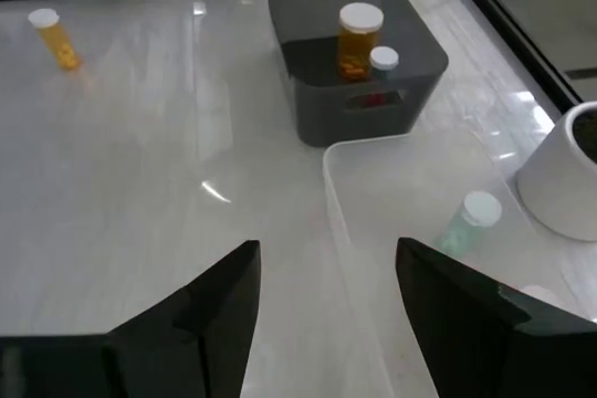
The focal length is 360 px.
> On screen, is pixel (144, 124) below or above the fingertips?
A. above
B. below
A. above
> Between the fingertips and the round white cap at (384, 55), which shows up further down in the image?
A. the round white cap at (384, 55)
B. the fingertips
B. the fingertips
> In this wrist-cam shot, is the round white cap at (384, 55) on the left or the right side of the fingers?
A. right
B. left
A. right
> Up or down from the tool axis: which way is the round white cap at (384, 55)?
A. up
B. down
A. up
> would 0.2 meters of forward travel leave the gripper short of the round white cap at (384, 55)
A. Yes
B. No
A. Yes
